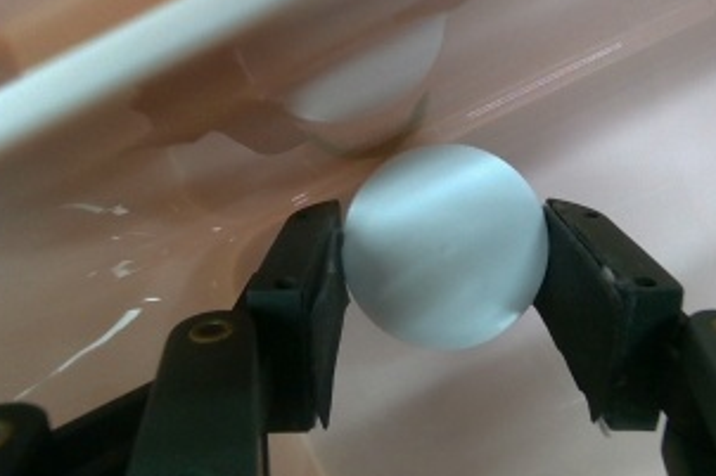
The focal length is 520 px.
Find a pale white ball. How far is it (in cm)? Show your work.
Pixel: (444, 252)
Opposite edges: (344, 246), (546, 246)
Apparent size = 546 − 344 = 202 px
True size ≈ 3.7 cm
Depth = focal length × true size ÷ apparent size = 520 × 3.7 ÷ 202 = 9.5 cm
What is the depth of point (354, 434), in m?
0.16
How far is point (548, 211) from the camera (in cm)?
9.9
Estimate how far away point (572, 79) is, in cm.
15.3
